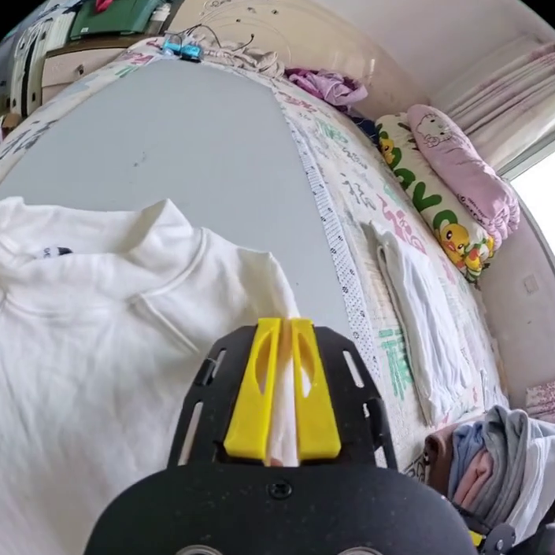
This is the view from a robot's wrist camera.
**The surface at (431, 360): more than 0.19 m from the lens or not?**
Yep

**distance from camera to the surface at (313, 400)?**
Roughly 0.069 m from the viewpoint.

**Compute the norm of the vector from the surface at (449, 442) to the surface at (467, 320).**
Close to 0.608 m.

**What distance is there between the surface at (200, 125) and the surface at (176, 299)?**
I'd say 0.356 m.

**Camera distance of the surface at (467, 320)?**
I'd say 0.633 m.

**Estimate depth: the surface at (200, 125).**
0.349 m or so.

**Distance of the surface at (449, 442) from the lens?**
I'd say 0.221 m.

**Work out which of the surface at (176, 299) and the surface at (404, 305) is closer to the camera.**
The surface at (176, 299) is closer.

